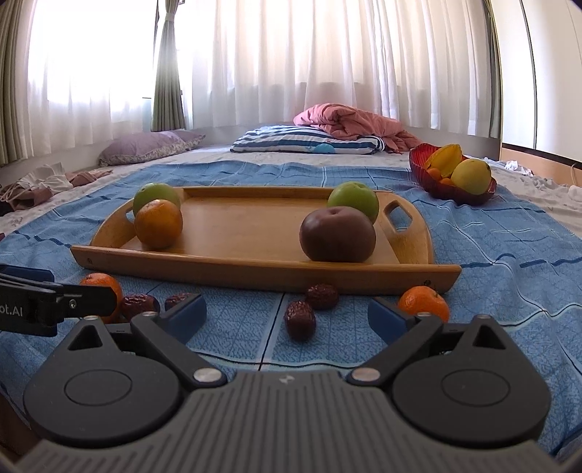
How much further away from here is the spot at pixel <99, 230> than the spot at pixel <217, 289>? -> My estimate is 0.042 metres.
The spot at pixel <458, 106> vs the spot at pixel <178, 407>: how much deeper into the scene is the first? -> Roughly 1.373 metres farther from the camera.
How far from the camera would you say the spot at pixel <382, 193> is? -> The depth is 0.394 metres.
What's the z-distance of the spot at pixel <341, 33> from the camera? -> Estimated at 1.389 metres.
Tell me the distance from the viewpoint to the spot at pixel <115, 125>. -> The camera is 1.264 metres from the spot at pixel <115, 125>.
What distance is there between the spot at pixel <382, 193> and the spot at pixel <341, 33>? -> Roughly 1.592 metres.
